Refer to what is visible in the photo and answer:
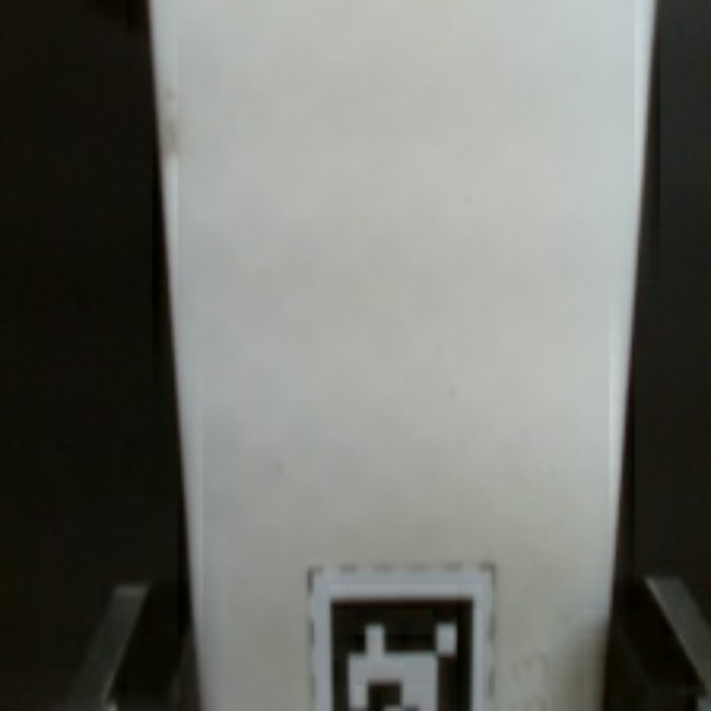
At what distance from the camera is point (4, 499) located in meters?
0.201
